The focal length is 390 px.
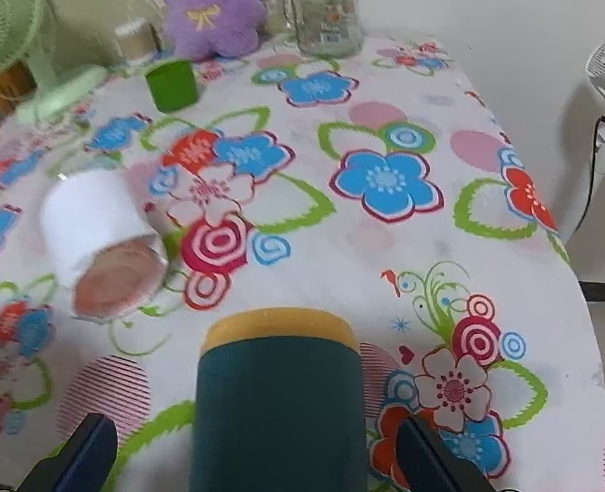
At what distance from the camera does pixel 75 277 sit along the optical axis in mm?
171

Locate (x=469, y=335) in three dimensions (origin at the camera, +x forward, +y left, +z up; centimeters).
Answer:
(18.9, -9.0, -4.4)

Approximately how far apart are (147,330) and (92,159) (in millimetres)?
237

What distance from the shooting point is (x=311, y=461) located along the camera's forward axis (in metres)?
0.102

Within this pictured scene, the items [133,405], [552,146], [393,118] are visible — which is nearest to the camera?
[133,405]

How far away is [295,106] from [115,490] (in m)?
0.350

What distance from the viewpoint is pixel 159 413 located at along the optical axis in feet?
0.562

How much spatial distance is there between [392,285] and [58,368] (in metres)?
0.204

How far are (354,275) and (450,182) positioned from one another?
0.386ft

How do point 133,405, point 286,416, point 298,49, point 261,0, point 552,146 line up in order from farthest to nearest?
point 552,146
point 261,0
point 298,49
point 133,405
point 286,416

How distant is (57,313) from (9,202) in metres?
0.207

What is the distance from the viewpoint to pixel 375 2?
521 mm

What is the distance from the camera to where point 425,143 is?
31.2cm

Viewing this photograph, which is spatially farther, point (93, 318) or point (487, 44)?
point (487, 44)

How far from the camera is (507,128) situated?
0.655 metres

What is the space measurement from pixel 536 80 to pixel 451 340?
2.075 ft

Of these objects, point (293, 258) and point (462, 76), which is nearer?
point (293, 258)

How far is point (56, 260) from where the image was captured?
182 millimetres

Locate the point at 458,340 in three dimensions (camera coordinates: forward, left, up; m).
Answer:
(0.188, -0.083, -0.046)

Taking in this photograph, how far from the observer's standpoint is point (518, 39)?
523mm

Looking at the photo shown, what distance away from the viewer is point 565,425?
0.491ft

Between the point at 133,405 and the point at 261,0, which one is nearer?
the point at 133,405

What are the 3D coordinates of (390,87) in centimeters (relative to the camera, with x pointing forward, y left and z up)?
(39.1, -9.7, 17.3)
